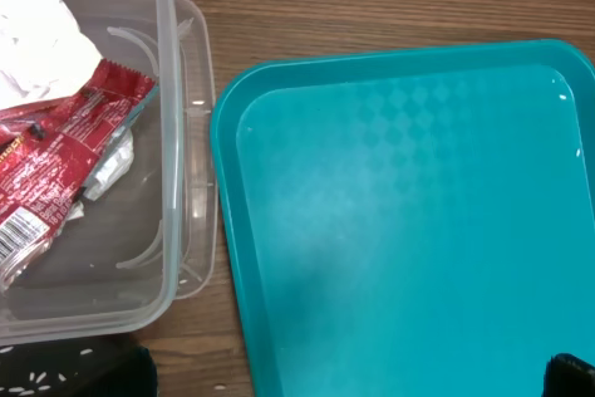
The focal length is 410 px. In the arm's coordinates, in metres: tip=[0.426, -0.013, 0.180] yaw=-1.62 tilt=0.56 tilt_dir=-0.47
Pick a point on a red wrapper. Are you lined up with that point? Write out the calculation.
Red wrapper: pixel (28, 150)
Where the gripper would land: (282, 287)
Error right in the image ≈ -0.131 m
Error up in the image ≈ 0.074 m
Image right, in the arm's axes = (cos(yaw), sin(yaw)) = (cos(-1.62), sin(-1.62)) = (-0.049, -0.999)
Image up, in the arm's axes = (-sin(yaw), cos(yaw)) = (0.999, -0.049)
Move = error right * image right + error up * image up = -0.131 * (-0.049, -0.999) + 0.074 * (0.999, -0.049) = (0.080, 0.127) m
New position = tip + move = (0.426, -0.013) + (0.080, 0.127) = (0.506, 0.114) m
Distance to move = sqrt(0.080^2 + 0.127^2) = 0.150 m
Lined up (within 0.02 m)? 0.150 >= 0.02, so no
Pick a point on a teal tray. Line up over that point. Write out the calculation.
Teal tray: pixel (416, 162)
Where the gripper would land: (282, 287)
Error right in the image ≈ 0.094 m
Error up in the image ≈ 0.089 m
Image right, in the arm's axes = (cos(yaw), sin(yaw)) = (cos(-1.62), sin(-1.62)) = (-0.049, -0.999)
Image up, in the arm's axes = (-sin(yaw), cos(yaw)) = (0.999, -0.049)
Move = error right * image right + error up * image up = 0.094 * (-0.049, -0.999) + 0.089 * (0.999, -0.049) = (0.084, -0.098) m
New position = tip + move = (0.426, -0.013) + (0.084, -0.098) = (0.510, -0.111) m
Distance to move = sqrt(0.084^2 + (-0.098)^2) = 0.129 m
Already lined up (within 0.02 m)? 0.129 >= 0.02, so no
